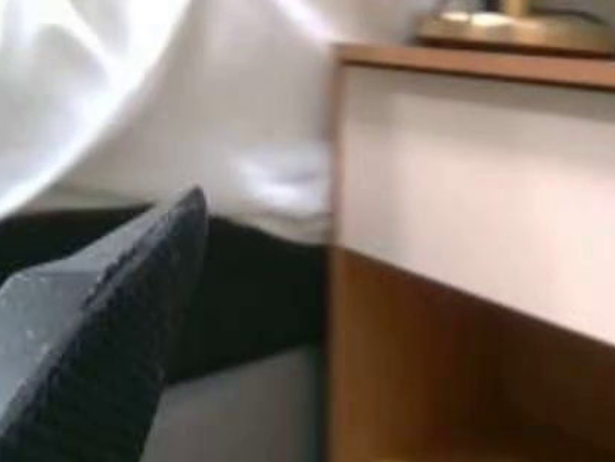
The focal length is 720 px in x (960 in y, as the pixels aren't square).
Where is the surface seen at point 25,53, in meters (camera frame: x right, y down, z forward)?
(-0.198, -0.097, 0.561)

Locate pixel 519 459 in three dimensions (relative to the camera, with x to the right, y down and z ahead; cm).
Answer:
(27.3, 22.2, 89.8)

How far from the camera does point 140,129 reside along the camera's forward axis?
674 millimetres

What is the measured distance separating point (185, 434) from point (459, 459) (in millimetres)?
339

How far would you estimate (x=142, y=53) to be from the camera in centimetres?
59.0

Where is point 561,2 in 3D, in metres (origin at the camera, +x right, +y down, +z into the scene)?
(0.328, -0.225, 0.885)

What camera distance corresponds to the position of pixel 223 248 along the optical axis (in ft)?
2.623

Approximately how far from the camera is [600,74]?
1.738ft

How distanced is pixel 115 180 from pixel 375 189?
0.263 meters

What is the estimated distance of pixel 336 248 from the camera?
0.849 m

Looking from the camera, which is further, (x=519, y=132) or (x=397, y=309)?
(x=397, y=309)

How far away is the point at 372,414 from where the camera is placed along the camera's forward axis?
0.901m

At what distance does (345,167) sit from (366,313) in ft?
0.469

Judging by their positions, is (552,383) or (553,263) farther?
(552,383)

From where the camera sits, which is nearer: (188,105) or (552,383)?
(188,105)

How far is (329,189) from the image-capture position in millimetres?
841

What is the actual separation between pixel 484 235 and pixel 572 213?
10.2 cm

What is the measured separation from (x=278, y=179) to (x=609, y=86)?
38.0 centimetres

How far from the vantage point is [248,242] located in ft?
2.689

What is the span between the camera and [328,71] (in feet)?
2.683

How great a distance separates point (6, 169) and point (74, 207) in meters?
0.097
